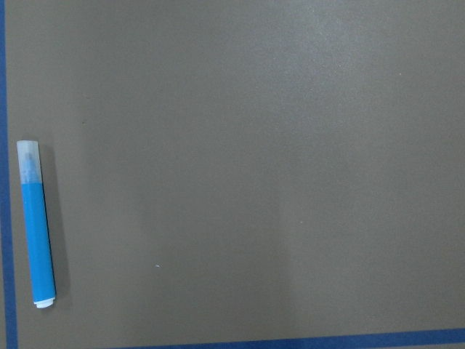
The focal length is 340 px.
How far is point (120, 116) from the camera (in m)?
0.277
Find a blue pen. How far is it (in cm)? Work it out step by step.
Location: (41, 268)
Endpoints: (27, 140), (45, 307)
Size in pixels = √((45 - 27)² + (307 - 140)²) = 168 px
True size ≈ 13.3 cm
Depth = focal length · true size / size in pixels = 340 · 13.3 / 168 = 26.9 cm
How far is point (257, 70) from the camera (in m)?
0.267
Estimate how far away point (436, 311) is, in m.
0.237
